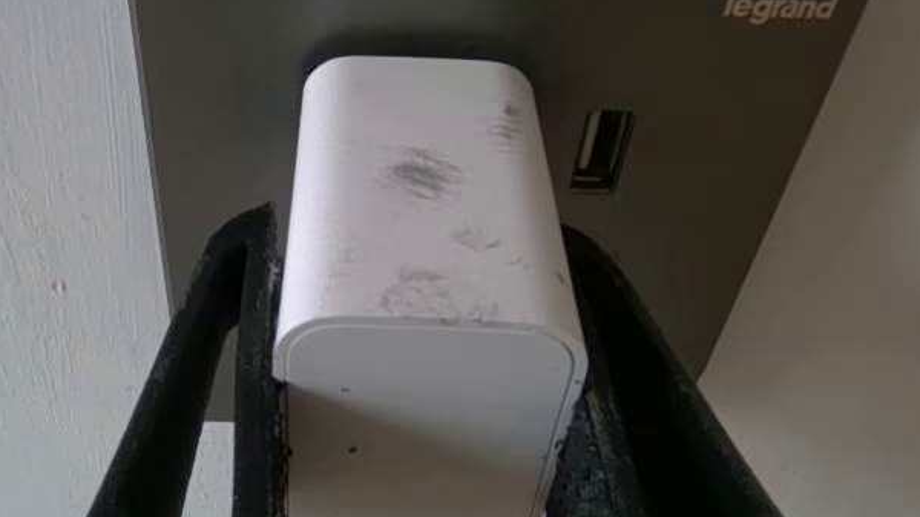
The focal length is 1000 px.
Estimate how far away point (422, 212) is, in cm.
10.3
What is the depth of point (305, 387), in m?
0.100
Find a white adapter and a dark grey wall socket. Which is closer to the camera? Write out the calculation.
White adapter: at (425, 229), depth ~ 10.2 cm
Dark grey wall socket: at (713, 120), depth ~ 12.5 cm
Comparison: 10.2 < 12.5
Answer: white adapter
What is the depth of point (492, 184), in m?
0.106
